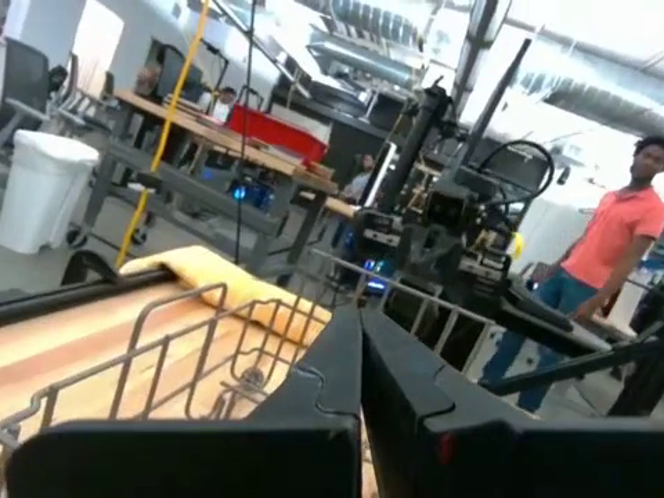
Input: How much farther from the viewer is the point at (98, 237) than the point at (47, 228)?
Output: 562 millimeters
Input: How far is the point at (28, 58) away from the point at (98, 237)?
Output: 1236 millimeters
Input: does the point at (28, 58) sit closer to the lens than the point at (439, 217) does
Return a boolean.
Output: False
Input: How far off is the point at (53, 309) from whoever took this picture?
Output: 477 millimeters
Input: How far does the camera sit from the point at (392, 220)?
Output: 581 millimeters
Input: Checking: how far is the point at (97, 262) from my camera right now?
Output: 581 millimeters
